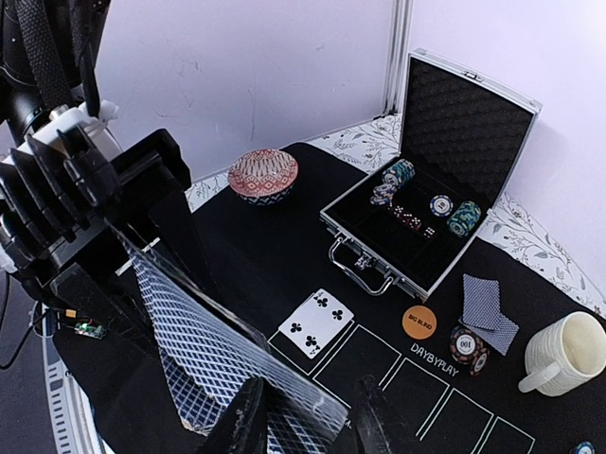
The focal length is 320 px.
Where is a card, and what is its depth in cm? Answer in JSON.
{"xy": [314, 323], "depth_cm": 40.7}
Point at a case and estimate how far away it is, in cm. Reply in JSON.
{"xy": [468, 123], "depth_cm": 41.9}
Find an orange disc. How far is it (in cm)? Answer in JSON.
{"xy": [419, 322], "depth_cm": 40.0}
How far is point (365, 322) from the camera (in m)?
0.409
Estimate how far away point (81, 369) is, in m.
0.354
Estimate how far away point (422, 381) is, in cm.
35.2
